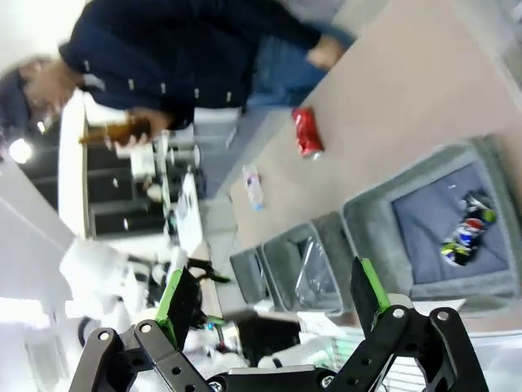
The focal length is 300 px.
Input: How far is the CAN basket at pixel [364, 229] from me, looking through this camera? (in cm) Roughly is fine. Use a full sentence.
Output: From the lens, the CAN basket at pixel [364, 229] is about 52 centimetres away.
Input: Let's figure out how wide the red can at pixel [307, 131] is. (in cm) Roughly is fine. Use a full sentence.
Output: The red can at pixel [307, 131] measures 6 centimetres across.
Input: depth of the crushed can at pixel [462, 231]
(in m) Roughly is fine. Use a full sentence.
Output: Seen from the camera, the crushed can at pixel [462, 231] lies at a depth of 0.38 metres.
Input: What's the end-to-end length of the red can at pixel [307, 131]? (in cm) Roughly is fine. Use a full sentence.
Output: Lengthwise, the red can at pixel [307, 131] comes in at around 13 centimetres.
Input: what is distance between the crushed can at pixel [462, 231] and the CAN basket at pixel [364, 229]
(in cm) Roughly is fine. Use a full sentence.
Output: Taking depth into account, the crushed can at pixel [462, 231] and the CAN basket at pixel [364, 229] are 19 centimetres apart.
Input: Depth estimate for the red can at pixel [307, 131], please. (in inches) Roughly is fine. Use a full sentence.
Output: From the lens, the red can at pixel [307, 131] is about 28 inches away.
